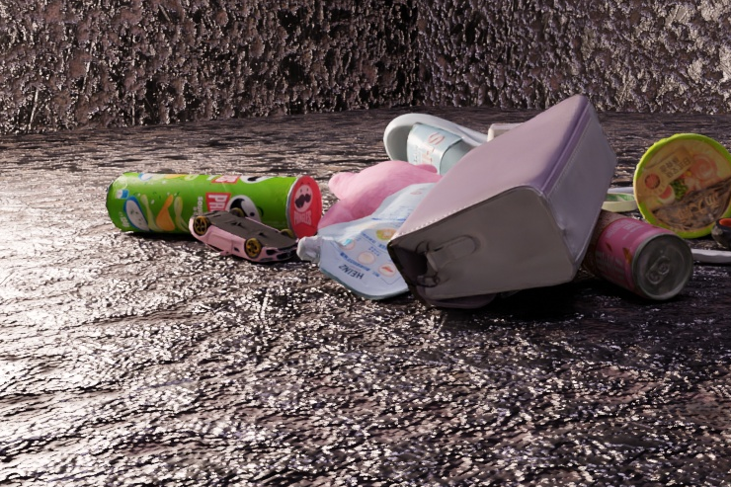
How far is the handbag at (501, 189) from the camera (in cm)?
76.2
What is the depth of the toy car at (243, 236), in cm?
90.7
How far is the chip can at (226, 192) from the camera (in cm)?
100.0
